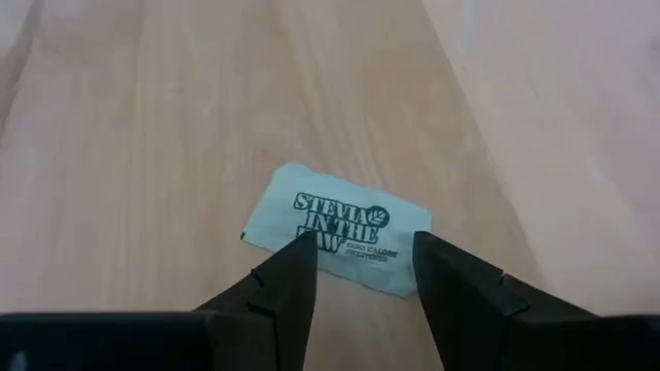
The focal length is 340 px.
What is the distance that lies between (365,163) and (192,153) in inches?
2.76

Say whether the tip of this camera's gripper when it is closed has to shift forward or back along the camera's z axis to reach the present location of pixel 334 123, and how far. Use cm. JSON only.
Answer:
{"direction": "forward", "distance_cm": 3.5}

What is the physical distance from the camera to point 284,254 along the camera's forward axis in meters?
0.09

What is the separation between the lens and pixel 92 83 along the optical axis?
0.15 meters

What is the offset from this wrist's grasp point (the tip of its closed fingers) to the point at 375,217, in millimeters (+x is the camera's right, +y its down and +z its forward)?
(5, -7, 11)

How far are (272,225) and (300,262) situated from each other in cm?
4.1

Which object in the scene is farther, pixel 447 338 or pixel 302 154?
pixel 302 154

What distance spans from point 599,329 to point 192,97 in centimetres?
15.6

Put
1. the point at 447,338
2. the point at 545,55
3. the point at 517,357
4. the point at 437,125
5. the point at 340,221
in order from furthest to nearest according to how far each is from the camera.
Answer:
the point at 545,55
the point at 437,125
the point at 340,221
the point at 447,338
the point at 517,357

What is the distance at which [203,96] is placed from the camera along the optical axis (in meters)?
0.15

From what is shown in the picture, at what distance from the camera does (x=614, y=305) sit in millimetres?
111

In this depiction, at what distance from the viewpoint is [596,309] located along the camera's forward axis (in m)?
0.11

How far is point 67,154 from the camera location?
0.13 m

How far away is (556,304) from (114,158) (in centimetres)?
15.1

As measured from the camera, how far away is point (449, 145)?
0.459 ft

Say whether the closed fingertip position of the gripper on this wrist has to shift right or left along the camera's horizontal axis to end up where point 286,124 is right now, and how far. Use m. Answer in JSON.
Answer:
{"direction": "left", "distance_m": 0.031}

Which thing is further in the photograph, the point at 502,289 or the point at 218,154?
the point at 218,154

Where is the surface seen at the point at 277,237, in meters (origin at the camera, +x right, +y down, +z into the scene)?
(-0.019, 0.018, 0.116)

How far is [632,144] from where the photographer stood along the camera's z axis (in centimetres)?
14.4

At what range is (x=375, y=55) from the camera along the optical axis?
0.17 metres

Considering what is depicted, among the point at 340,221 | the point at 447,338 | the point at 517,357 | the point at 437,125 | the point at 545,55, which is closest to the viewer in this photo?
the point at 517,357

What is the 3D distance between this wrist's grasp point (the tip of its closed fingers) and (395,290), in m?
0.02

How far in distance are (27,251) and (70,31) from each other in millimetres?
118

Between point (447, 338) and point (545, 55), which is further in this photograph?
point (545, 55)

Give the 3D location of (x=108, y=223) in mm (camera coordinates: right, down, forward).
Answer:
(-81, 13, 119)

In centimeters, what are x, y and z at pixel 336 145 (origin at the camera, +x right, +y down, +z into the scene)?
(0.1, -1.7, 13.8)

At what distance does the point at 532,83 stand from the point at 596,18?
0.07 metres
